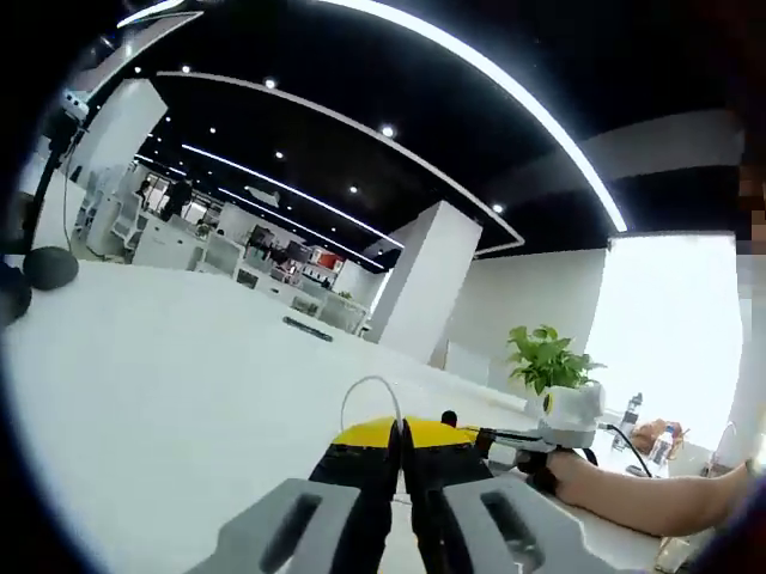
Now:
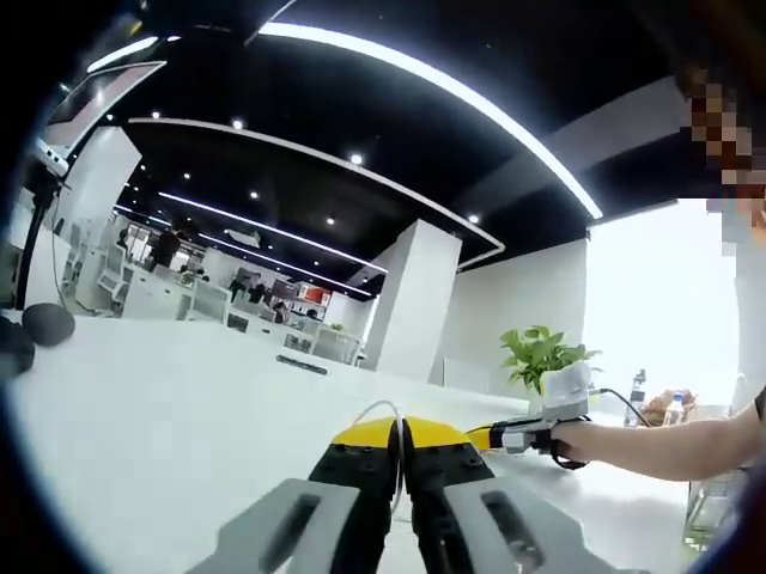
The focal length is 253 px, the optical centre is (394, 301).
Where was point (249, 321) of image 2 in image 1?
[259, 278]
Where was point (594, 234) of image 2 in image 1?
[615, 247]
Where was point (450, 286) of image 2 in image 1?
[465, 271]
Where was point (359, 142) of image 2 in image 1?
[393, 115]
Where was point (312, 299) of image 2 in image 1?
[325, 264]
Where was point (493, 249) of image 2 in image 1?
[513, 242]
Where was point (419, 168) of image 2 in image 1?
[450, 149]
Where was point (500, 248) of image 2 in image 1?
[520, 242]
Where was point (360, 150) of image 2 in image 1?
[393, 123]
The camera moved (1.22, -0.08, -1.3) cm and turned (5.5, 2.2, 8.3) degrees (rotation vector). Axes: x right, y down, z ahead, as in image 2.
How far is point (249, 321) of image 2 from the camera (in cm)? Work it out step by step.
Same point in image 1: (259, 278)
Lens distortion: too large to triangulate
Depth by eye ≈ 201.6 cm
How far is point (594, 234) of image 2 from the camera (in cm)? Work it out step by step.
Same point in image 1: (615, 247)
Lens distortion: too large to triangulate
Depth by eye ≈ 207.9 cm
